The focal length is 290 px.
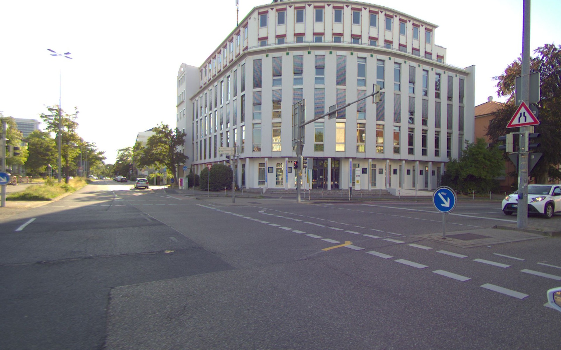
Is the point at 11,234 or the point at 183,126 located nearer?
the point at 11,234

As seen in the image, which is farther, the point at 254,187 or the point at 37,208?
the point at 254,187

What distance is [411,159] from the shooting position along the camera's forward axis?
37284 millimetres

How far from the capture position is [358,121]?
3262 centimetres

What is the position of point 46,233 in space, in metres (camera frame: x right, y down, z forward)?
(-5.86, 1.35, 7.14)

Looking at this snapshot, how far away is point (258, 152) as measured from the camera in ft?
109

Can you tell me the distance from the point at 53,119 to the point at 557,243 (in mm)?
44650

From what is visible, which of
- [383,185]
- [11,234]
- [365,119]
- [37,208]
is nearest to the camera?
[11,234]

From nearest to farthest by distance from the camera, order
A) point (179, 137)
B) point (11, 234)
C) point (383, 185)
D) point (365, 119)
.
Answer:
point (11, 234) < point (365, 119) < point (383, 185) < point (179, 137)

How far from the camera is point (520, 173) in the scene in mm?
40515

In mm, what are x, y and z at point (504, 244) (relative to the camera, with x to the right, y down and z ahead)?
(5167, 1516, 6699)

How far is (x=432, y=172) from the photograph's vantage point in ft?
129

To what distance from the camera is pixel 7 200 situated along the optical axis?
595 inches

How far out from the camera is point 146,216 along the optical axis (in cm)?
1019

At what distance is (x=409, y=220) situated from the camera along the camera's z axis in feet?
35.2

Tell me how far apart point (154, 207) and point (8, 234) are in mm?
6840

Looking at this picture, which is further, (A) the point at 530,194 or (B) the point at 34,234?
(A) the point at 530,194

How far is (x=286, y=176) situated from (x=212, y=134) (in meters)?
16.0

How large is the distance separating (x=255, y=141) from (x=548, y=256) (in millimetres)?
29658

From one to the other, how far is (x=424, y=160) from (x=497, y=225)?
31.5 metres

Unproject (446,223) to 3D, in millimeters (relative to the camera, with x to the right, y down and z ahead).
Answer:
(5685, 1553, 10001)

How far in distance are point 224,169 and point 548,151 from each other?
120 feet

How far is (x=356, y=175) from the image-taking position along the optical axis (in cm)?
3268
